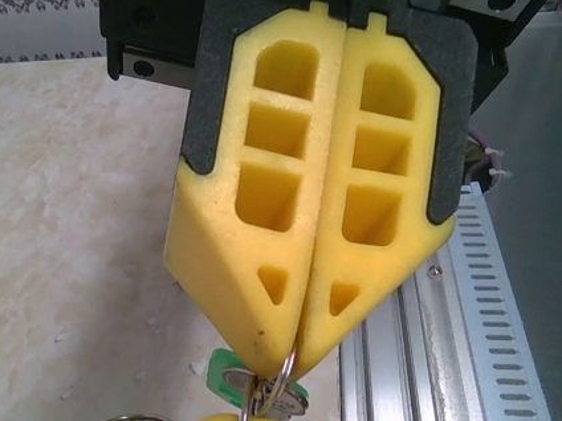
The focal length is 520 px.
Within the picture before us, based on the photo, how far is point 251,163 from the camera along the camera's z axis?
89mm

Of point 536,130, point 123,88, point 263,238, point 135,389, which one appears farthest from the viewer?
point 123,88

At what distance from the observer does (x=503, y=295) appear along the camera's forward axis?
1.312ft

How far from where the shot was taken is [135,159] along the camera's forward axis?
21.37 inches

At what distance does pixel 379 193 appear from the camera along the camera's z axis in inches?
3.77

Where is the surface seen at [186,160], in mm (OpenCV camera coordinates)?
(-16, -8, 87)

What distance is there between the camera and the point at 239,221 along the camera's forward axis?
0.287ft

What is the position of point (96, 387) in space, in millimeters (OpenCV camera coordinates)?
(-134, 128, 358)

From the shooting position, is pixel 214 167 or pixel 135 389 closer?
pixel 214 167

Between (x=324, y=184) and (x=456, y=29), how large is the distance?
0.042 m

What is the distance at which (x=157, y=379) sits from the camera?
1.185 ft

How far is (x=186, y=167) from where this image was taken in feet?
0.286

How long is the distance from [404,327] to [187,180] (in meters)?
0.329

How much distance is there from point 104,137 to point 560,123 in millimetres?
471

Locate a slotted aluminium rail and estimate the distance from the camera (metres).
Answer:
(457, 330), 0.380 metres

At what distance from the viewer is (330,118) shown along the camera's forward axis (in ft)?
0.311

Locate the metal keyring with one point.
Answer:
(273, 383)

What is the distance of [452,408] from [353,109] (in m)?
0.300

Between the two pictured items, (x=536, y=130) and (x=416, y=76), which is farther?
(x=536, y=130)
